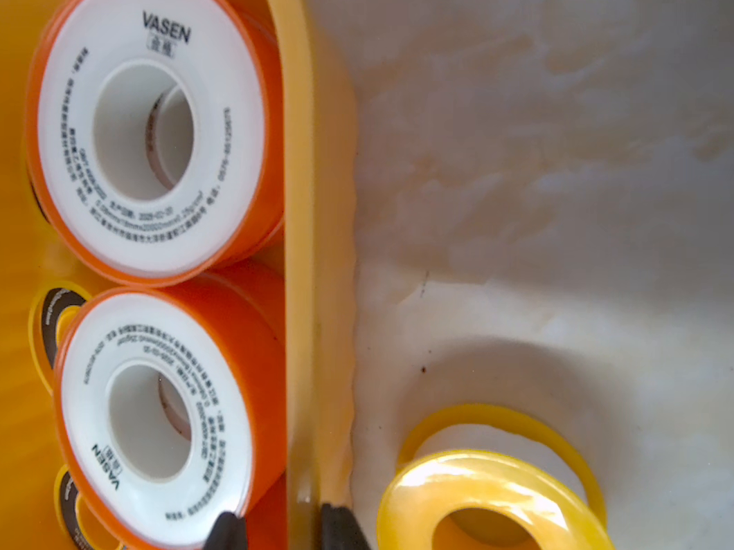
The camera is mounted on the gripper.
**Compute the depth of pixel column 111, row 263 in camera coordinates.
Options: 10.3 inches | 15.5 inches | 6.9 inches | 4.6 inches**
4.6 inches

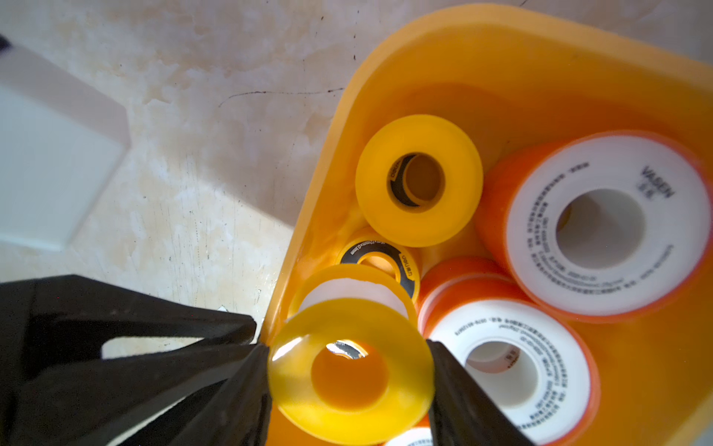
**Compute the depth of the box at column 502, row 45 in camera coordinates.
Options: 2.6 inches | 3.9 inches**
3.9 inches

